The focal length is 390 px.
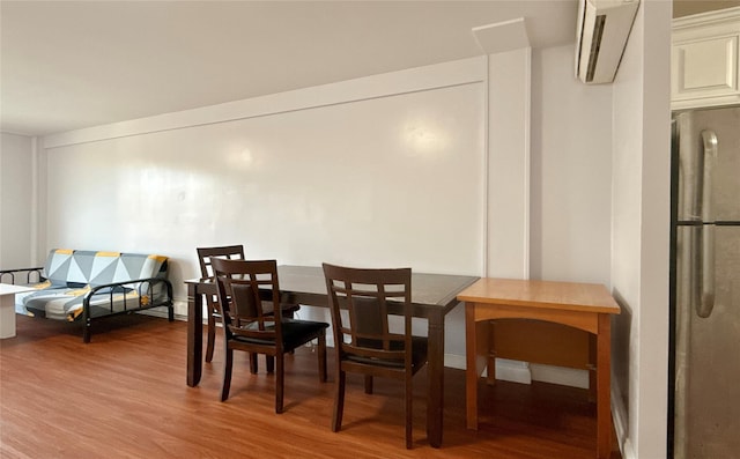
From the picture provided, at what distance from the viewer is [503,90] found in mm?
2816

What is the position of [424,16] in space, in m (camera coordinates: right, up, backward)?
(0.33, 1.28, -2.37)

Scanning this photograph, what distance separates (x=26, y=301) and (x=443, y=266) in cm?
417

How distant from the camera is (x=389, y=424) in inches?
86.7

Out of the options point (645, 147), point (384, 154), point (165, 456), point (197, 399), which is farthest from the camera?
point (384, 154)

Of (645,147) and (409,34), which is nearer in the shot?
(645,147)

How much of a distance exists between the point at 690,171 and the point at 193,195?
4.26 m

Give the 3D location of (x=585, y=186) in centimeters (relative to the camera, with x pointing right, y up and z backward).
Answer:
(147, 29, -266)

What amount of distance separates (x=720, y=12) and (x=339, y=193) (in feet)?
8.83

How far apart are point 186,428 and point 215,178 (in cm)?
270

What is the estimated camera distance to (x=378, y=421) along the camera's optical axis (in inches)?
88.1

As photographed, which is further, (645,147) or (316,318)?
(316,318)

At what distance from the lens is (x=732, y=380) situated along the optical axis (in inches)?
68.2

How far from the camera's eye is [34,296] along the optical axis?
157 inches

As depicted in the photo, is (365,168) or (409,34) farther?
(365,168)

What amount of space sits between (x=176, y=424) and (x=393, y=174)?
2286mm

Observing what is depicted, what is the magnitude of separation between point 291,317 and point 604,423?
2303mm

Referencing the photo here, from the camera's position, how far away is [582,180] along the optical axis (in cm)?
267

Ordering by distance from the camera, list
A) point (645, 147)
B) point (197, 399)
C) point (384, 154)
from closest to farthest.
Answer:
point (645, 147), point (197, 399), point (384, 154)

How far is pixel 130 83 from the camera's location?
3.48m

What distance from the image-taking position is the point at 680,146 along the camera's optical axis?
69.5 inches

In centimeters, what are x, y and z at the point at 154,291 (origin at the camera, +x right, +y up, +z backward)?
(-236, -68, -428)

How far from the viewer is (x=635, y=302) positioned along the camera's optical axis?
1.71 meters
